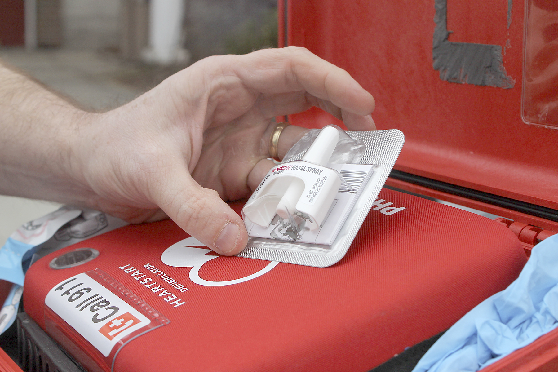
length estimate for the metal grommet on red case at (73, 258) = 2.7 cm
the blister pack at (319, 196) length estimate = 9.4 cm
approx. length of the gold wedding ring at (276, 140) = 2.3 cm
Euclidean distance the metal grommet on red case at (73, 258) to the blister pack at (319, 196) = 13.8 cm
